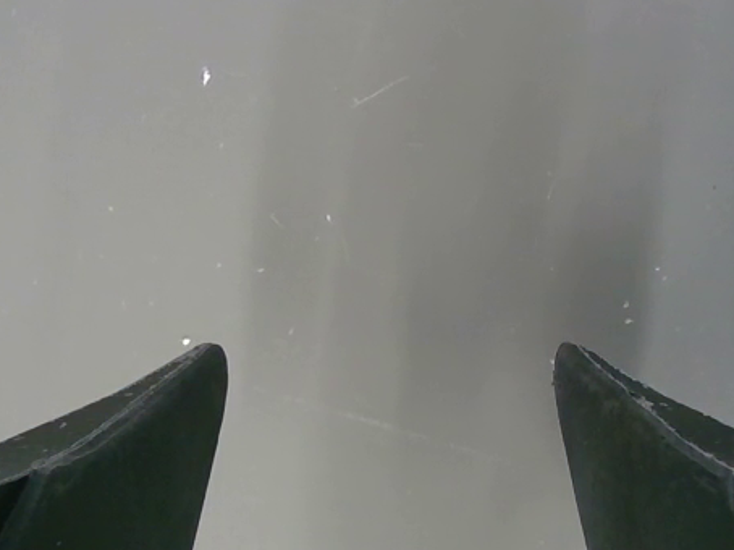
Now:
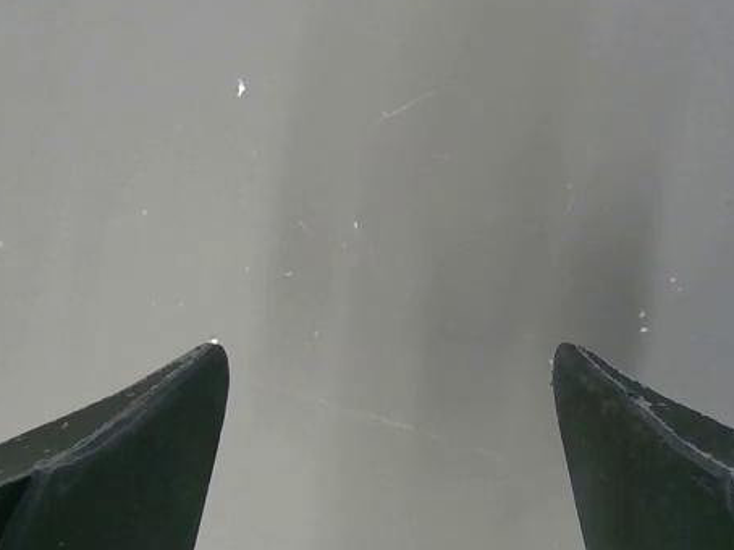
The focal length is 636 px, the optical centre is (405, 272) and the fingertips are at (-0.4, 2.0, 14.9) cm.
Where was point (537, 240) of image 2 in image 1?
[520, 233]
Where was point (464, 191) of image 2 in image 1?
[444, 183]
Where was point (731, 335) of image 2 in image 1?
[720, 326]
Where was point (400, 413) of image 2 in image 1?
[384, 413]
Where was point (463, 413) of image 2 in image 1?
[449, 413]
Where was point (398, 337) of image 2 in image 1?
[380, 335]
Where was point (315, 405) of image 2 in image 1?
[298, 405]
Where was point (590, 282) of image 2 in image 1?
[576, 275]
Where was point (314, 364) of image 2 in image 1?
[295, 364]
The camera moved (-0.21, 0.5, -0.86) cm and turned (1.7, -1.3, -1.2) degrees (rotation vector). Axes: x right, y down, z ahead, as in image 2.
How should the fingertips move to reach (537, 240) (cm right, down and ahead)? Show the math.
Same point in image 1: (520, 233)
Lens distortion: small
With the camera's turn undone = (520, 233) rotated by (-1.7, 1.3, 1.2) degrees = (535, 254)
Disparity in y = 254 − 240 = 14 px
Pixels from centre = 254 − 272 = -18 px
Depth = (focal length × move down − pixels from centre × move ahead) ÷ disparity = (636 × 0.5 − (-18) × (-0.86)) ÷ 14 = (318 − 15.48) ÷ 14 = 302.52 ÷ 14 = 21.6 cm
Right of the camera = (x − centre x) × depth ÷ focal length = (537 − 405) × 21.6 ÷ 636 = 4.5 cm
Down from the camera = (y − centre y) × depth ÷ focal length = (240 − 272) × 21.6 ÷ 636 = -1.1 cm
Offset = (right, down, depth) − fingertips = (4.5, -1.1, 21.6) − (-0.4, 2.0, 14.9) = (4.9, -3.1, 6.7) cm
Between the fingers? no
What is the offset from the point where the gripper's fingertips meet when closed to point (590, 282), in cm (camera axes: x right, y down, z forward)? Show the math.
Same point in image 1: (576, 275)
Lens distortion: small
With the camera's turn undone = (576, 275) rotated by (-1.7, 1.3, 1.2) degrees = (591, 298)
Disparity in y = 298 − 282 = 16 px
Pixels from centre = 298 − 272 = 26 px
Depth = (focal length × move down − pixels from centre × move ahead) ÷ disparity = (636 × 0.5 − 26 × (-0.86)) ÷ 16 = (318 − (-22.36)) ÷ 16 = 340.36 ÷ 16 = 21.3 cm
Right of the camera = (x − centre x) × depth ÷ focal length = (590 − 405) × 21.3 ÷ 636 = 6.2 cm
Down from the camera = (y − centre y) × depth ÷ focal length = (282 − 272) × 21.3 ÷ 636 = 0.3 cm
Offset = (right, down, depth) − fingertips = (6.2, 0.3, 21.3) − (-0.4, 2.0, 14.9) = (6.6, -1.7, 6.4) cm
Between the fingers? no
